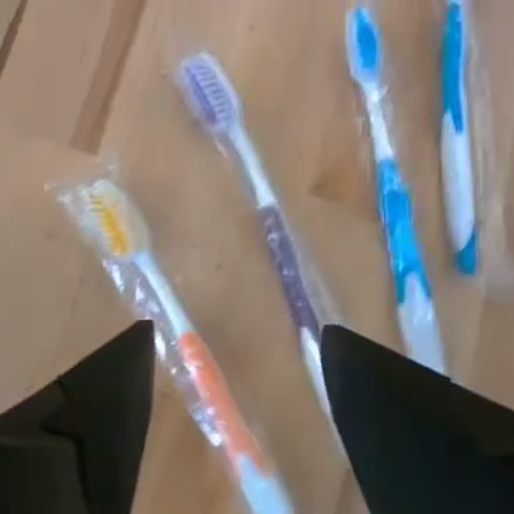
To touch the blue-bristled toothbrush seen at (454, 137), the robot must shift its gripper 0.10 m to the right, 0.04 m up and 0.11 m forward.
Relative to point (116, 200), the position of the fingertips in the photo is lower.
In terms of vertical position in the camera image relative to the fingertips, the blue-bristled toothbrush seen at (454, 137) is further up.
